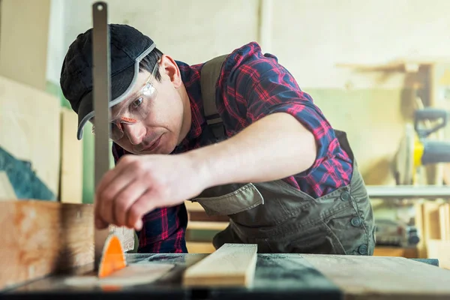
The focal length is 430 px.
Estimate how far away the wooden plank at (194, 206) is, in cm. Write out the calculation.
Opposite edges: (185, 205), (204, 209)
Actual size ≈ 12.1 cm
Size in pixels = √((204 − 185)² + (209 − 205)²) = 19 px
Distance from the camera = focal length × actual size ÷ size in pixels = 430 × 12.1 ÷ 19 = 273.8 cm
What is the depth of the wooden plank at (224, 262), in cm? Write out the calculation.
Opposite edges: (184, 272), (254, 273)
Actual size ≈ 10.4 cm
Size in pixels = √((254 − 184)² + (273 − 272)²) = 70 px
Distance from the camera = focal length × actual size ÷ size in pixels = 430 × 10.4 ÷ 70 = 63.9 cm
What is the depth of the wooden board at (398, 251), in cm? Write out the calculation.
Opposite edges: (374, 251), (418, 253)
Actual size ≈ 25.9 cm
Size in pixels = √((418 − 374)² + (253 − 251)²) = 44 px
Distance from the camera = focal length × actual size ÷ size in pixels = 430 × 25.9 ÷ 44 = 253.1 cm
